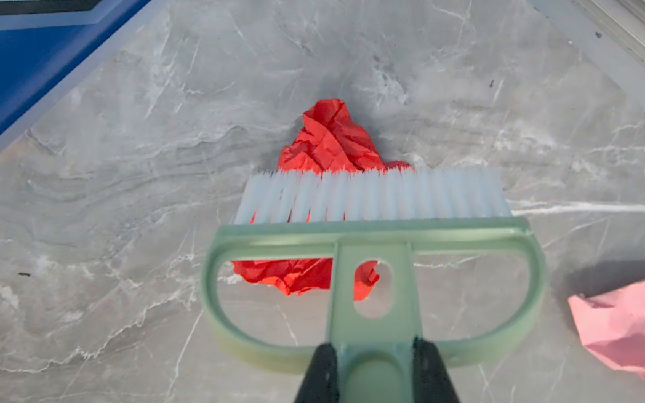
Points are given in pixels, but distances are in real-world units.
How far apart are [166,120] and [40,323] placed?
14.6cm

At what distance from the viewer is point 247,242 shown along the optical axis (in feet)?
0.389

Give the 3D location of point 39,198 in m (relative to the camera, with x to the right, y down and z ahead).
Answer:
(-0.199, -0.006, 0.329)

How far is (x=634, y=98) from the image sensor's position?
19.7 cm

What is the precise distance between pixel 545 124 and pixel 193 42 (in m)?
0.242

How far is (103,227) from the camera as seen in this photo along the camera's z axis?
1.004ft

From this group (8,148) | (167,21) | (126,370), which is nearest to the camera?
(126,370)

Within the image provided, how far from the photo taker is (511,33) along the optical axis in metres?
0.222

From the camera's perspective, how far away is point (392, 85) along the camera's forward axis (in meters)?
0.245

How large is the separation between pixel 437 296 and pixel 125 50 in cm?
27.5

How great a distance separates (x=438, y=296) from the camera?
22.5 cm

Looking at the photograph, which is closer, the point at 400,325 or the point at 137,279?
the point at 400,325

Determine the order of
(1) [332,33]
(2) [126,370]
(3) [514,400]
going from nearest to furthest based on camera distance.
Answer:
1. (3) [514,400]
2. (1) [332,33]
3. (2) [126,370]

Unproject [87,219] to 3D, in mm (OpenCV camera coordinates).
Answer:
(-157, 8, 312)

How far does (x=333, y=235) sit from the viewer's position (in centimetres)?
11.4

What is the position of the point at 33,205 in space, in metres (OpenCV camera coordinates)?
(-0.203, -0.002, 0.330)

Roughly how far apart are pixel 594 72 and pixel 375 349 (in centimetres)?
20.2

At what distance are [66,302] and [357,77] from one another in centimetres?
23.3

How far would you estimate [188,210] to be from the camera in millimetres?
285

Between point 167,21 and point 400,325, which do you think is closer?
point 400,325

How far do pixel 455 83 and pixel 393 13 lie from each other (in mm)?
61

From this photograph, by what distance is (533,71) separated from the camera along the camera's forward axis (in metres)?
0.216

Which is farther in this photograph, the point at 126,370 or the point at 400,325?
the point at 126,370
